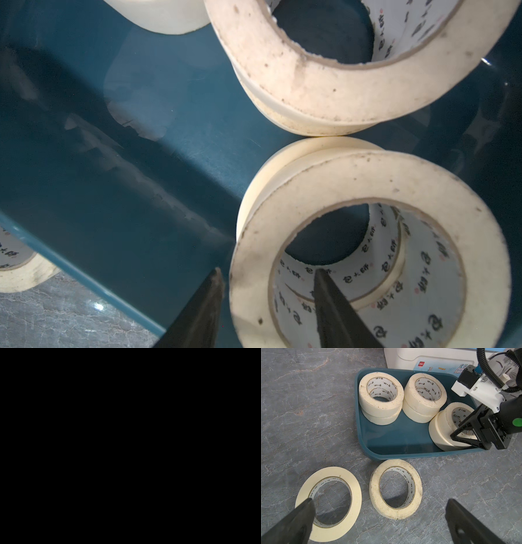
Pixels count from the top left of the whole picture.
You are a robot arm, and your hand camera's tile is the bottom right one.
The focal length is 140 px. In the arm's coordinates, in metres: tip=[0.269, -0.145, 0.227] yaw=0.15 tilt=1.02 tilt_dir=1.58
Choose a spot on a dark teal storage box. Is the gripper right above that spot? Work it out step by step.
Dark teal storage box: at (401, 435)
Where the gripper would land: (357, 511)
Error right in the picture ~ 0.114 m
Error up in the picture ~ 0.174 m
Picture right, in the arm's axes = (cos(yaw), sin(yaw)) = (cos(0.15), sin(0.15)) = (0.989, 0.149)
Picture up, in the arm's axes = (-sin(yaw), cos(yaw)) = (-0.149, 0.989)
Move = error right * picture right + error up * picture up = 0.114 * (0.989, 0.149) + 0.174 * (-0.149, 0.989) = (0.087, 0.189) m
New position = tip + move = (0.269, -0.145) + (0.087, 0.189) = (0.356, 0.044) m
Length of the move = sqrt(0.087**2 + 0.189**2) = 0.208 m
Lined up (within 0.02 m)? 0.208 >= 0.02, so no
